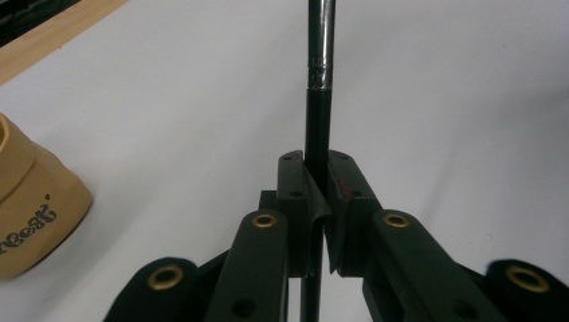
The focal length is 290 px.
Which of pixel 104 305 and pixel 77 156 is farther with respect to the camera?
pixel 77 156

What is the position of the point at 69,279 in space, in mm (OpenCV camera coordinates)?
(-137, 76, 185)

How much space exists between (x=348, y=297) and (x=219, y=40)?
0.27 metres

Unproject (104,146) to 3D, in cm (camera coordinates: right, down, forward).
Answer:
(-14.9, -1.1, 24.0)

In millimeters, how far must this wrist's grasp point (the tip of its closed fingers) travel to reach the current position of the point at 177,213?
132

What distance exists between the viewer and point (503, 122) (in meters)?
0.24

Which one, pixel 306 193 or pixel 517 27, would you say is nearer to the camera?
pixel 306 193

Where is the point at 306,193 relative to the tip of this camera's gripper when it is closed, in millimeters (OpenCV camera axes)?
(-4, 3, -32)

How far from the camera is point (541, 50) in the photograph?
0.944ft

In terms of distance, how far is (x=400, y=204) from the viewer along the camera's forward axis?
0.680 feet

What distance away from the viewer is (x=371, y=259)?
0.07 meters

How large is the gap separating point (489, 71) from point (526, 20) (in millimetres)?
100

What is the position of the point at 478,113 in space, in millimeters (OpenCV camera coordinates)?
(169, -41, 250)

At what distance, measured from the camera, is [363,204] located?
77 millimetres

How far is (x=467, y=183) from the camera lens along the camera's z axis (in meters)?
0.21

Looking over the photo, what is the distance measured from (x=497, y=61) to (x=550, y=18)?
10.0 centimetres

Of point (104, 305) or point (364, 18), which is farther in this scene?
point (364, 18)

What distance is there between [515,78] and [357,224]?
29.1 centimetres

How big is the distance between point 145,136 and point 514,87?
332 mm

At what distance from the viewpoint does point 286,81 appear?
0.905 ft

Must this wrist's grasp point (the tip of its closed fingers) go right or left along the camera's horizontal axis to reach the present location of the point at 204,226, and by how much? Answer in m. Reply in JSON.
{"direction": "left", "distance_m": 0.065}

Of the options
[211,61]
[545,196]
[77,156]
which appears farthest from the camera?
[211,61]

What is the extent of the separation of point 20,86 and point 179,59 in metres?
0.15

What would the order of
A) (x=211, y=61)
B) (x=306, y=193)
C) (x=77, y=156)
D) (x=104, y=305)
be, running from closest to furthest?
(x=306, y=193) < (x=104, y=305) < (x=77, y=156) < (x=211, y=61)

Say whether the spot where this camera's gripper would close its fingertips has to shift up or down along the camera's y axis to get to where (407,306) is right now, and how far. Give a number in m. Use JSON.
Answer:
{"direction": "down", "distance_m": 0.020}

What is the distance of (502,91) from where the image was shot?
0.858 feet

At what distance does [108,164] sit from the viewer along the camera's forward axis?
9.10 inches
